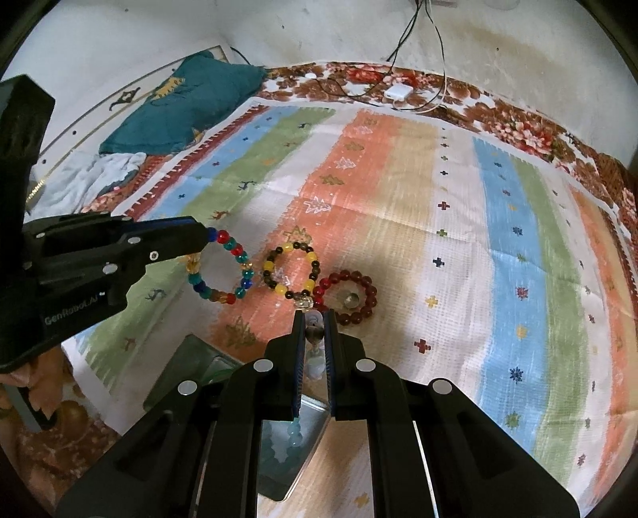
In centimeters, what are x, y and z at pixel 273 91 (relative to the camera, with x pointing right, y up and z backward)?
(-16.3, 61.8, -73.0)

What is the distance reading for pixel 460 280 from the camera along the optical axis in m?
0.276

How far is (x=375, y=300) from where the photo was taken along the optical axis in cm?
27.2

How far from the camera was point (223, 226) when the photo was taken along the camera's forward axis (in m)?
0.361

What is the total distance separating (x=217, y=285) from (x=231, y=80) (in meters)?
0.823

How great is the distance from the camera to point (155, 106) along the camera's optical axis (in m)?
0.565

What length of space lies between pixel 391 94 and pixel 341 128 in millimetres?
324

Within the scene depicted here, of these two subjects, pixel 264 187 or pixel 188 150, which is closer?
pixel 264 187

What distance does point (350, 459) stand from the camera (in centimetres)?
16.9

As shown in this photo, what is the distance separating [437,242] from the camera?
316 millimetres

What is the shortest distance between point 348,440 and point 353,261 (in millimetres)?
210

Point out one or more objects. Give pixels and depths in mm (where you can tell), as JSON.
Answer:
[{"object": "multicoloured glass-bead bracelet", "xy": [221, 269]}, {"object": "dark red bead bracelet", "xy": [347, 297]}, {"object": "woven striped cloth", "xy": [398, 179], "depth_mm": 405}]

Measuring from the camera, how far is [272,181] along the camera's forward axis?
16.48 inches

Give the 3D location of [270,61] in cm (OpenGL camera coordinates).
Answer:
(-22.5, 95.4, -87.0)

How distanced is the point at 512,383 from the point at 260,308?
318 mm

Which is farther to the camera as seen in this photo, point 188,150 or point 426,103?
point 426,103

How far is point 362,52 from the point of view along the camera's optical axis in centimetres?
70.8

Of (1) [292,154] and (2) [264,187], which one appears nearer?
(2) [264,187]
